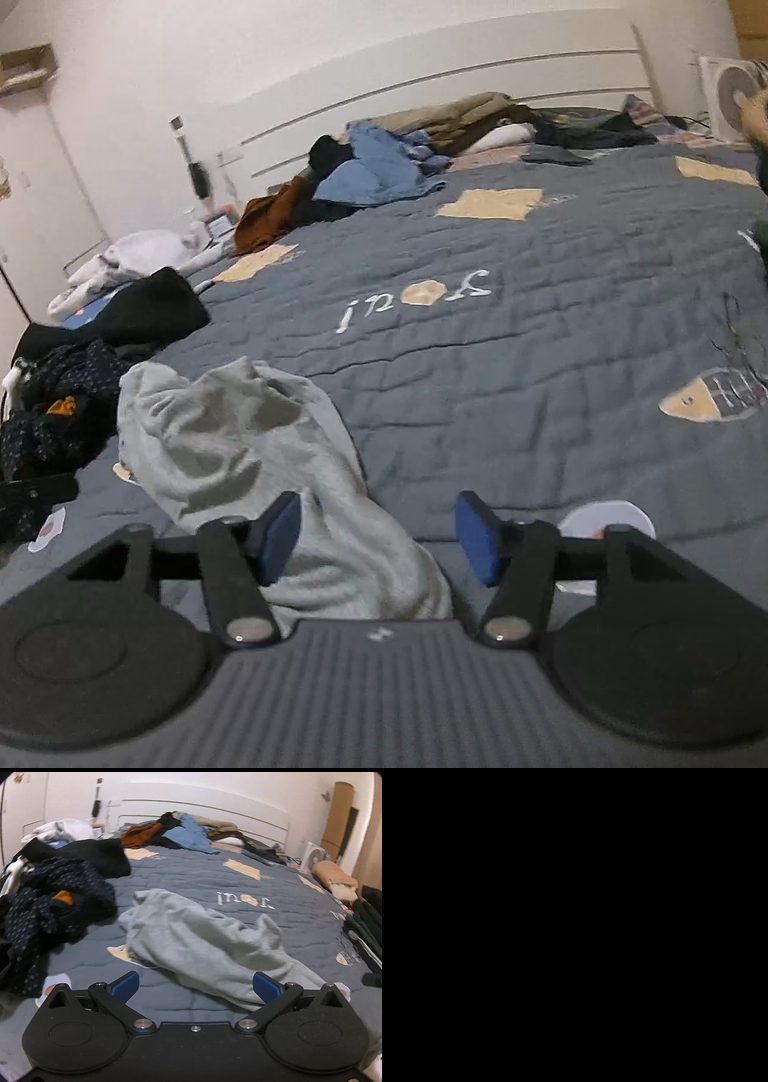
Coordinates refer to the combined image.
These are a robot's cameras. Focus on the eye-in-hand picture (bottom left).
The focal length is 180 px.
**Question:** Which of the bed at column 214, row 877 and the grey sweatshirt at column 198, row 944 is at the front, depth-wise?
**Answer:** The grey sweatshirt.

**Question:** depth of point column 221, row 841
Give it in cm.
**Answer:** Roughly 133.1 centimetres.

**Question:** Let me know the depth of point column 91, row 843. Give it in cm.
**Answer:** Roughly 48.0 centimetres.

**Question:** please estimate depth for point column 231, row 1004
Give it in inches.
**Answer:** Roughly 9.7 inches.

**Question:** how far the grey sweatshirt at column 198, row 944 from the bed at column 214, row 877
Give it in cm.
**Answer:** Roughly 47.1 centimetres.

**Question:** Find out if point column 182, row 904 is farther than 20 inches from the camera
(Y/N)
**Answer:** N.

